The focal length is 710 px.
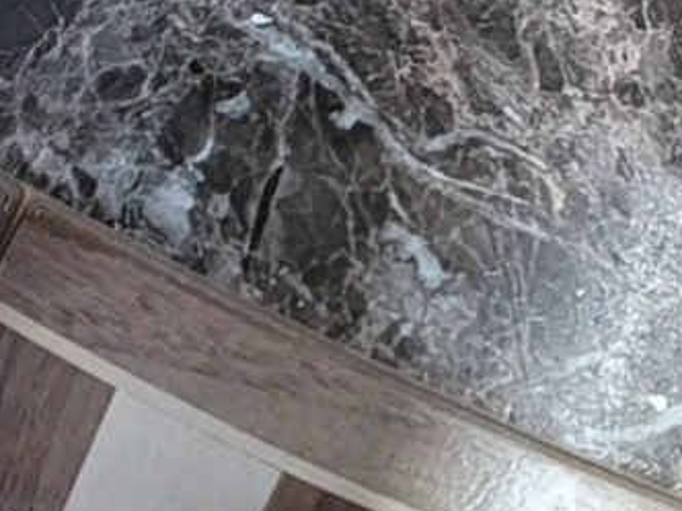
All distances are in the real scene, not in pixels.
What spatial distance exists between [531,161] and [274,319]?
6.4cm

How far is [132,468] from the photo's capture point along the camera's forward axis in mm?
108

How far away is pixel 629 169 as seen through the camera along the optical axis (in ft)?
0.46

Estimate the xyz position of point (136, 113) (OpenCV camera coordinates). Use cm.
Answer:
(-4.2, -2.9, 13.8)

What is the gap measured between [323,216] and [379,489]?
5.4cm

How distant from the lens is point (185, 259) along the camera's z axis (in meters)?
0.14

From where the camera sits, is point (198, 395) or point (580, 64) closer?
point (198, 395)

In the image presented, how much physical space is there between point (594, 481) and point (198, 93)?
4.15 inches

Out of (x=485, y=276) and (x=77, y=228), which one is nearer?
(x=77, y=228)

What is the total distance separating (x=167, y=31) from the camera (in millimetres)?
139

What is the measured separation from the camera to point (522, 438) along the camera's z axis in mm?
112

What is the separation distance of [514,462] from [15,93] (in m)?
0.12

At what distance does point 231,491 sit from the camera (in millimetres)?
109

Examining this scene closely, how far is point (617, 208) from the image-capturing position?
0.462 ft

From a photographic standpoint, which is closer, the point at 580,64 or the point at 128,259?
the point at 128,259

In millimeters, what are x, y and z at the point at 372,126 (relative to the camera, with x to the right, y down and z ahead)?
(6, -26, 140)

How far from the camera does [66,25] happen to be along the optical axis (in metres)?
0.14

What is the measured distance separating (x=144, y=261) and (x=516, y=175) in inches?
2.97

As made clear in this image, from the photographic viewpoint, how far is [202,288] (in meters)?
0.11

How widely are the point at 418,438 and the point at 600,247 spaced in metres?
0.06

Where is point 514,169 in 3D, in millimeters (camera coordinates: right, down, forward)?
(35, -18, 140)
